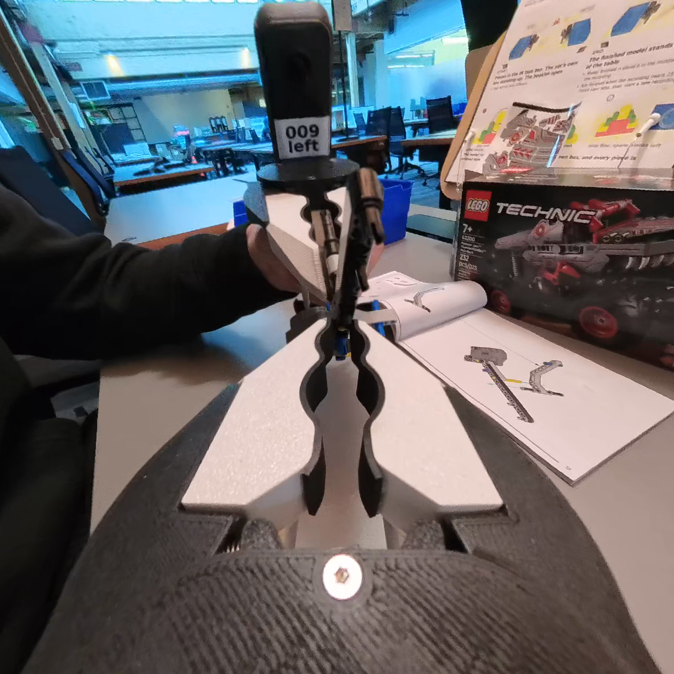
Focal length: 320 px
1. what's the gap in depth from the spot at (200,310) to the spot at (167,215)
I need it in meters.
0.73
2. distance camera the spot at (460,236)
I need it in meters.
0.39
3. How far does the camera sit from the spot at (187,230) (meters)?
0.86
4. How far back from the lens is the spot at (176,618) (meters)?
0.04
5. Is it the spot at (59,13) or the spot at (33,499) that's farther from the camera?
spot at (59,13)
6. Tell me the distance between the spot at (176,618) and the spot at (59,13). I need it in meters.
7.65
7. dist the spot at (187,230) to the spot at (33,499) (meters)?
0.74
